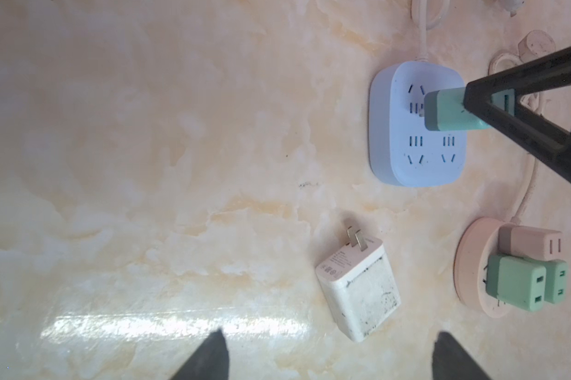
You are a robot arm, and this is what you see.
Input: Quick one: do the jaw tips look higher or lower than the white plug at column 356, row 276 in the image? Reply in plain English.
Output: In the image, the jaw tips appear lower than the white plug at column 356, row 276.
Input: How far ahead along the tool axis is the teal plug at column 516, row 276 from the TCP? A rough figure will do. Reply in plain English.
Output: About 16 centimetres, forward only.
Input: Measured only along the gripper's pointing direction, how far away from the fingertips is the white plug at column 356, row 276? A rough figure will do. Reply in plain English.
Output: About 11 centimetres, forward only.
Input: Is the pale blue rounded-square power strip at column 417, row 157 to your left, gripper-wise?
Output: no
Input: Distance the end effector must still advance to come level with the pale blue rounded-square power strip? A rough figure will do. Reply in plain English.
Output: About 17 centimetres.
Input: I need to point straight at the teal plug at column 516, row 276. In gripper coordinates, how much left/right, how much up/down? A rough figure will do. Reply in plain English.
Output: The sideways and vertical offset from the gripper's axis to the teal plug at column 516, row 276 is 18 centimetres to the right and 13 centimetres down.
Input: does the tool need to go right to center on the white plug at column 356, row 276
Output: yes
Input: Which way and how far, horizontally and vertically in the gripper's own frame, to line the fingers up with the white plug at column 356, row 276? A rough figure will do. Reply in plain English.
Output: In the gripper's frame, pointing the fingers straight at the white plug at column 356, row 276 calls for a shift of 2 centimetres to the right and 8 centimetres down.
